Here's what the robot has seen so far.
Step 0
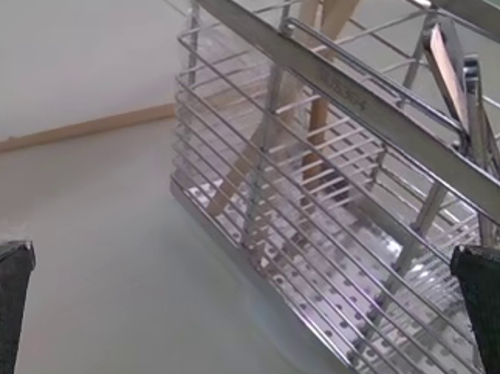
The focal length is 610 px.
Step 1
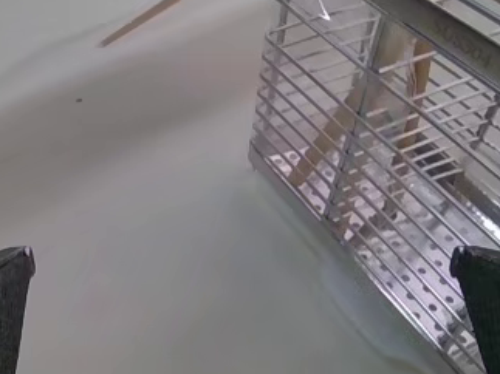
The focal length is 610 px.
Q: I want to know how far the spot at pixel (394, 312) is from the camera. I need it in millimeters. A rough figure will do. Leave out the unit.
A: 282
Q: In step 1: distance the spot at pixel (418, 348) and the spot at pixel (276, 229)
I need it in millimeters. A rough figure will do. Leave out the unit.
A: 85
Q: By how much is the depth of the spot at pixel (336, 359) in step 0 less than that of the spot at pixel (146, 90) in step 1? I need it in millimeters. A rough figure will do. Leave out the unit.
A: 93
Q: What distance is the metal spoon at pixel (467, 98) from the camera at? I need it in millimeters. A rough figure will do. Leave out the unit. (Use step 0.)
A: 227
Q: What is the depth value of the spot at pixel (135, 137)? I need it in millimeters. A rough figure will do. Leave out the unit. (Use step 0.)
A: 381
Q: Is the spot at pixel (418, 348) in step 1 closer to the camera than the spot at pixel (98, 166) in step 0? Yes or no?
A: Yes.
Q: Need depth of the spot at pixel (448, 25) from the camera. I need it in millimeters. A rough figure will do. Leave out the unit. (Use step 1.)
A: 192
